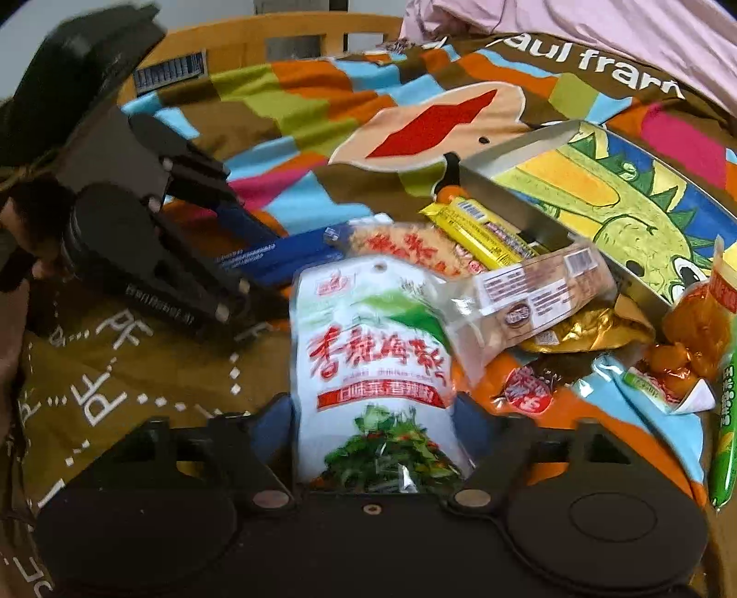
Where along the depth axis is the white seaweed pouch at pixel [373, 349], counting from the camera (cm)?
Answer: around 13.0 cm
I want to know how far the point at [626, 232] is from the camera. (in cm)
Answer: around 25.8 cm
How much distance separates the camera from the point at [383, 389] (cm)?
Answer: around 12.0 cm
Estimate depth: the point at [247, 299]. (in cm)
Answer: around 15.5 cm
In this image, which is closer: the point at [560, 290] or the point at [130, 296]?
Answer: the point at [130, 296]
